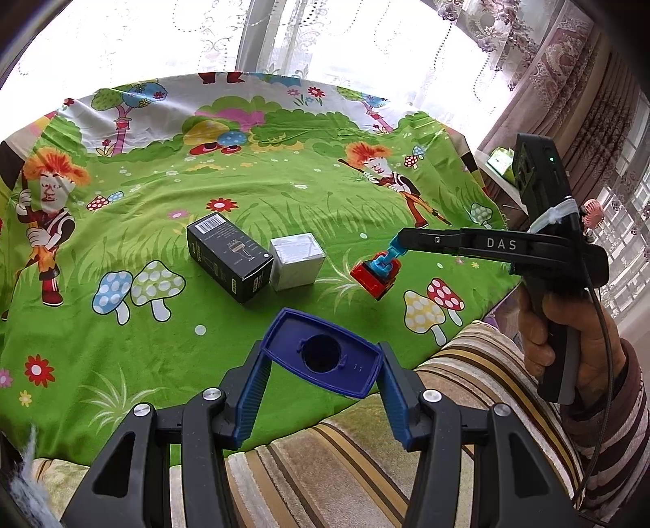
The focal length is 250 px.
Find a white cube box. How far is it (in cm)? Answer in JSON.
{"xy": [299, 257], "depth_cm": 21.9}
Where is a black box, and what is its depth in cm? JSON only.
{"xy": [238, 262], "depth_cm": 20.0}
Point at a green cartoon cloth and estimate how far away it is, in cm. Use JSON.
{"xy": [127, 163], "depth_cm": 28.7}
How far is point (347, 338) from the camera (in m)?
0.103
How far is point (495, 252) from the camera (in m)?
0.133
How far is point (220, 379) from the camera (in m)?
0.176
